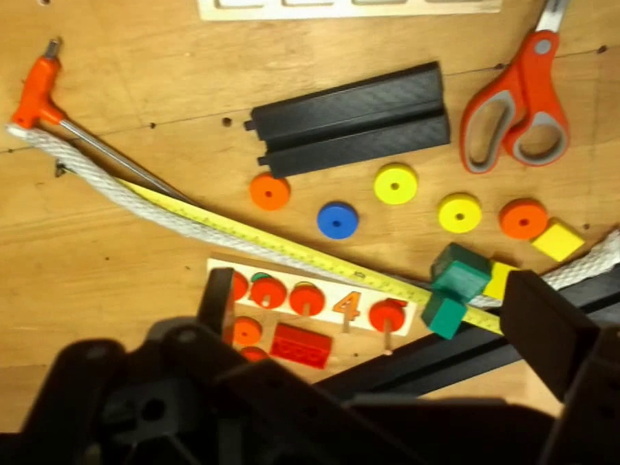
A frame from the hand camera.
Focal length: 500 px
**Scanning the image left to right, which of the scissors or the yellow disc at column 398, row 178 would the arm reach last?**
the scissors

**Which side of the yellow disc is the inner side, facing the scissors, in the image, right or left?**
right

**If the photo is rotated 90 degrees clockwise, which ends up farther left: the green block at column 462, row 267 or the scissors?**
the green block

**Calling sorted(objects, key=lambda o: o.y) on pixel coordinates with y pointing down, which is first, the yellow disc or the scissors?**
the scissors

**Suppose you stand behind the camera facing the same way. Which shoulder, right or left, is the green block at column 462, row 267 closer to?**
right

